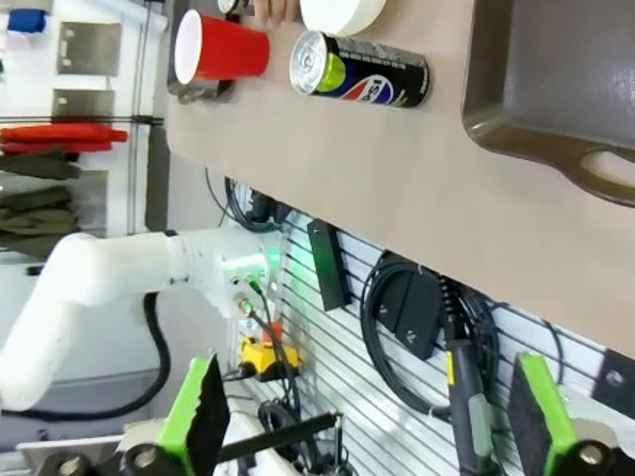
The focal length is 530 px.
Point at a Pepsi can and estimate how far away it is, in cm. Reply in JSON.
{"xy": [361, 72], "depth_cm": 40.6}
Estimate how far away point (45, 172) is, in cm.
346.2
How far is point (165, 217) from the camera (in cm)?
418.2
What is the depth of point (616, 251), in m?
0.325
